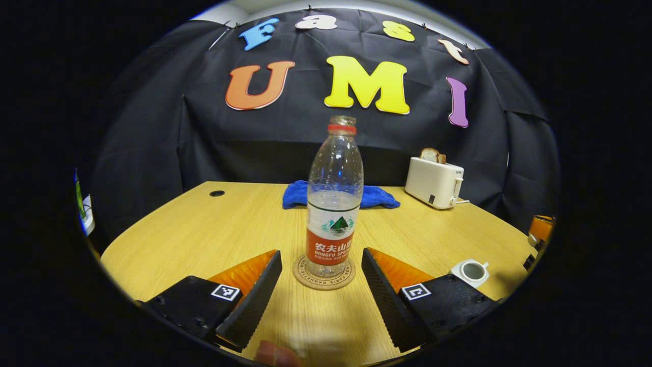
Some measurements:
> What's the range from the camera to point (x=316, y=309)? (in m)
0.131
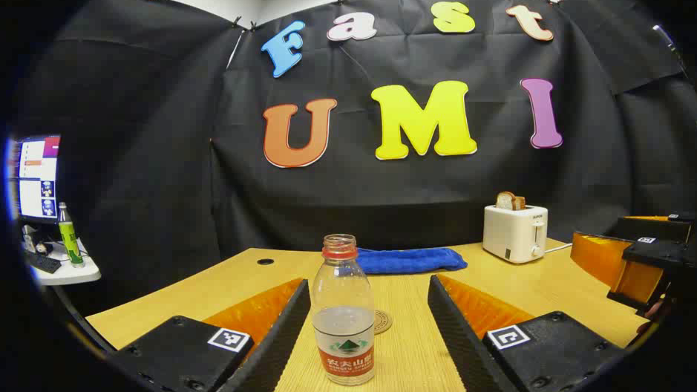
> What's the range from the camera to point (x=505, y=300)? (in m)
0.314
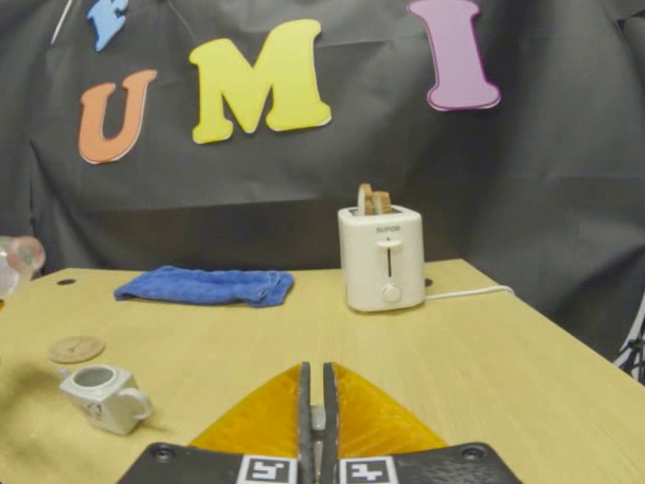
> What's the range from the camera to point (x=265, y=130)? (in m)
0.750
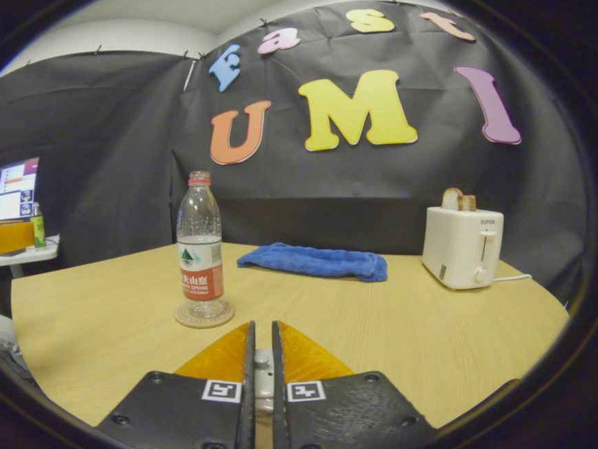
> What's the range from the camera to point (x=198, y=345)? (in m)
0.200
